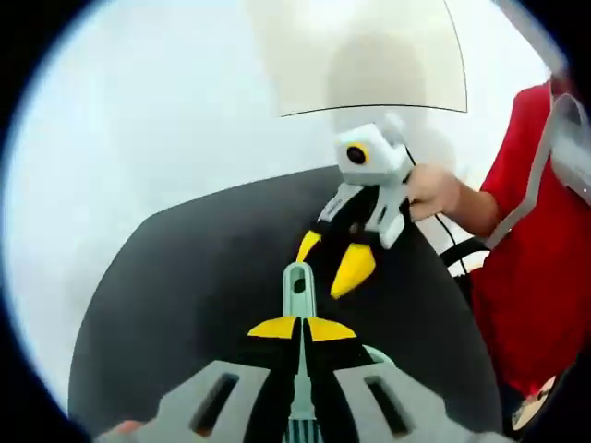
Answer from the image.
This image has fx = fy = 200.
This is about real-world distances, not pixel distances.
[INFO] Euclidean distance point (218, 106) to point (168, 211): 33.4 cm
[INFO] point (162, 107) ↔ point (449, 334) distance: 69.9 cm
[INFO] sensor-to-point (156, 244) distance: 35.6 cm
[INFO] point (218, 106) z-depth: 38.1 cm
